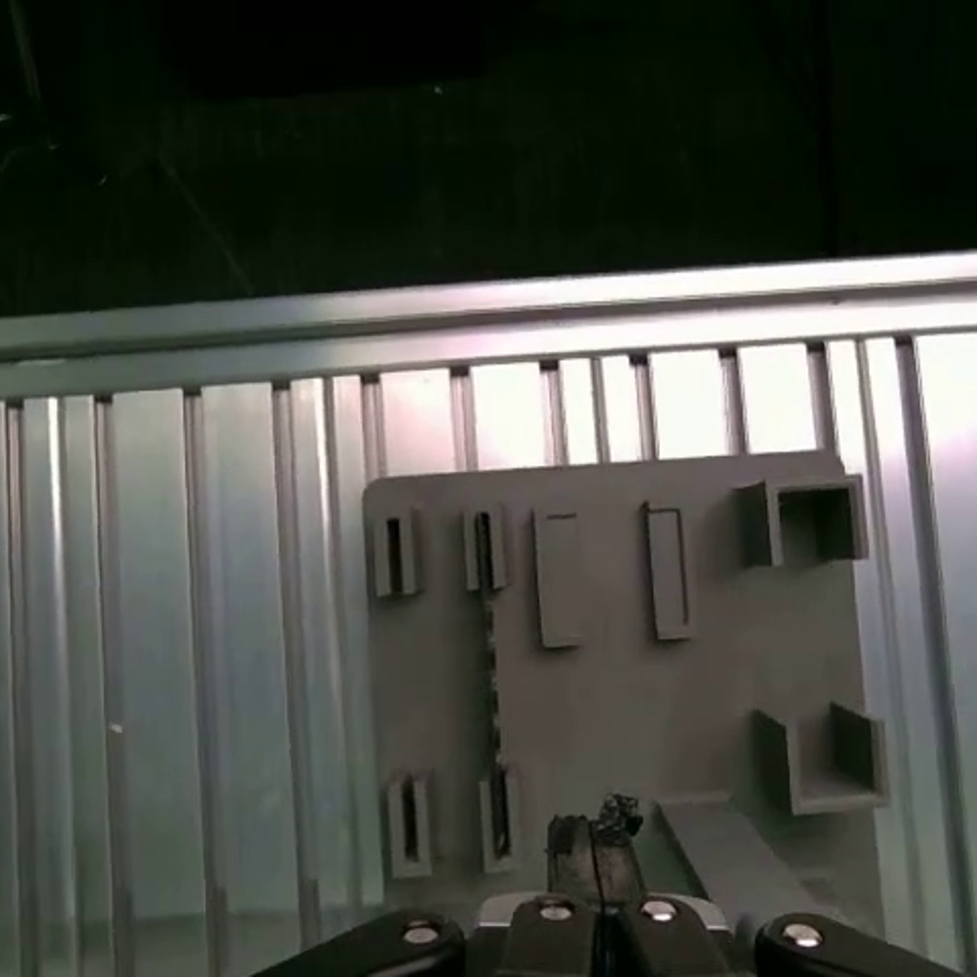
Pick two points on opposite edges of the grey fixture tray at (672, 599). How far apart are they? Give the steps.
Actual span ≈ 20.5 cm
Edge pixels: (379, 716), (862, 686)
Span in pixels = √((862 - 379)² + (716 - 686)²) = 484 px
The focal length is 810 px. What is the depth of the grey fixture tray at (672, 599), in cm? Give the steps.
Depth = focal length · actual span / span in pixels = 810 · 20.5 / 484 = 34.3 cm
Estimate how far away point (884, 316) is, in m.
0.359
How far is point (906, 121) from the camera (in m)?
1.195
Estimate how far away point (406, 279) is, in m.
1.170
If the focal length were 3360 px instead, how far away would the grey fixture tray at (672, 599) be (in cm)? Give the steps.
Depth = focal length · actual span / span in pixels = 3360 · 20.5 / 484 = 142.3 cm
